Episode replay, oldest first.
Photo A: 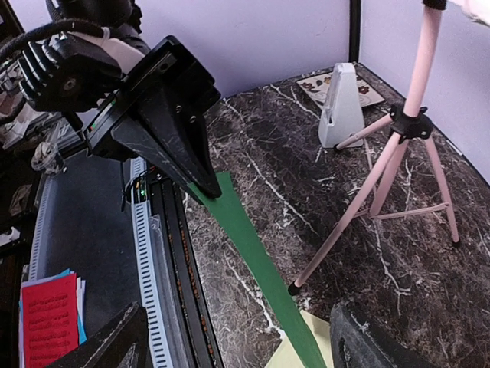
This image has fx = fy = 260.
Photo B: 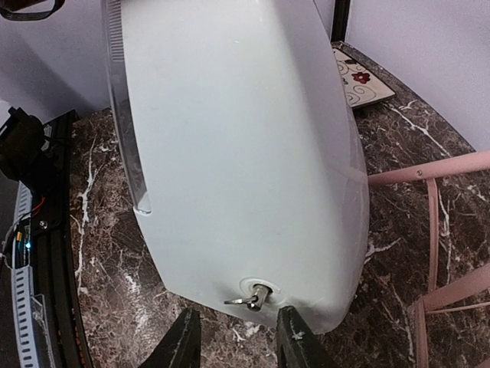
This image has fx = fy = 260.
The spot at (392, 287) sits 10 inches from the camera.
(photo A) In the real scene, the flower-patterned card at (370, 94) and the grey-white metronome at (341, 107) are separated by 10 inches, point to point.
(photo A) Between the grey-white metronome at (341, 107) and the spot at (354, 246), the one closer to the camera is the spot at (354, 246).
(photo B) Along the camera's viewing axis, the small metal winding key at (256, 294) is 4 inches out.
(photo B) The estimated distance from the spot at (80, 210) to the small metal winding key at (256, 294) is 14 inches.
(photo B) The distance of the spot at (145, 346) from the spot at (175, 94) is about 11 inches.
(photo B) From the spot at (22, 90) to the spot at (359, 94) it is 28 inches.
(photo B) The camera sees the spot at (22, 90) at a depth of 16 inches.
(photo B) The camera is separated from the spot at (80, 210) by 14 inches.
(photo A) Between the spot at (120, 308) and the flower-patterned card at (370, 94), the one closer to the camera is the spot at (120, 308).
